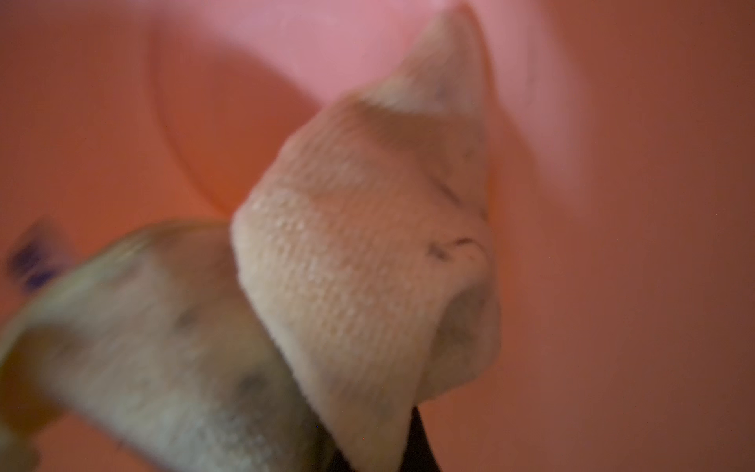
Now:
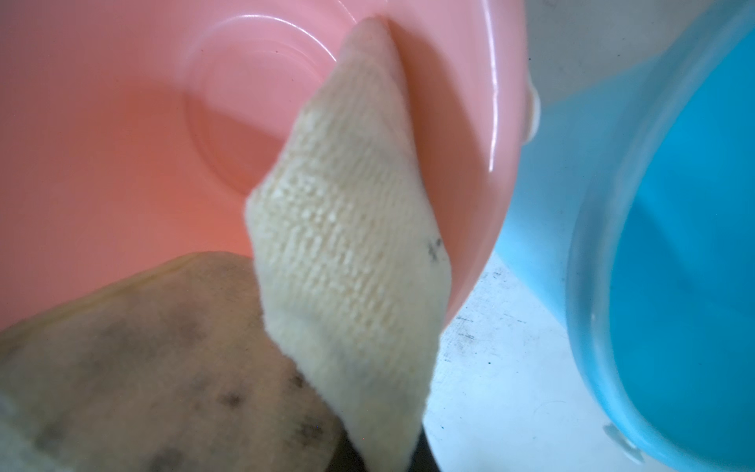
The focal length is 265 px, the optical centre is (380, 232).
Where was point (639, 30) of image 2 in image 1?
out of view
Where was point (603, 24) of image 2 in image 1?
out of view
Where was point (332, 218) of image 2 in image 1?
moved
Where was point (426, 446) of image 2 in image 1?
on the gripper
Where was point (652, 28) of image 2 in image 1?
out of view
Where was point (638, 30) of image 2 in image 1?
out of view
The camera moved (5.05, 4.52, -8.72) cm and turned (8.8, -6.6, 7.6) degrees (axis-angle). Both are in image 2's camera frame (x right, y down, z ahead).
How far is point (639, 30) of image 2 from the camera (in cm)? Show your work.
In image 1: out of view, so can't triangulate
Estimated depth ≈ 25.8 cm
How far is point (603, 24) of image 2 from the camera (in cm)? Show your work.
In image 1: out of view, so can't triangulate
Estimated depth ≈ 25.5 cm
